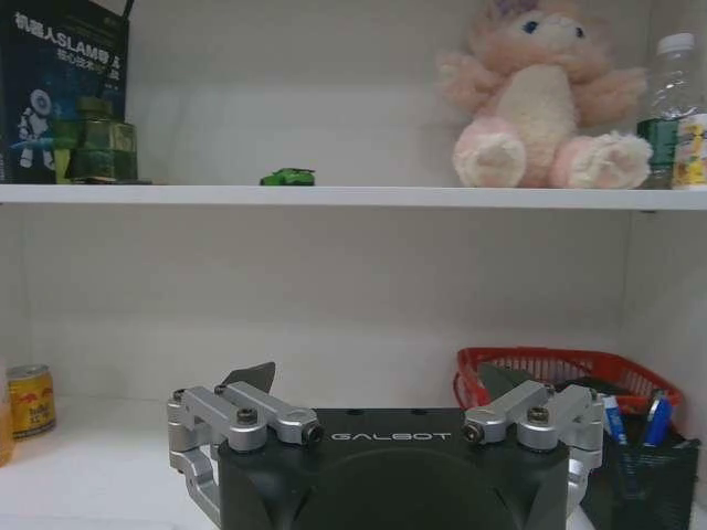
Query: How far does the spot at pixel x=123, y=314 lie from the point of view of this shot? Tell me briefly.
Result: Maybe 72.3 centimetres.
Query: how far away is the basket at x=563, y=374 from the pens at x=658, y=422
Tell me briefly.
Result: 21.7 centimetres
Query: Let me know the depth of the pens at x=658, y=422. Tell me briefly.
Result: Roughly 44.7 centimetres.
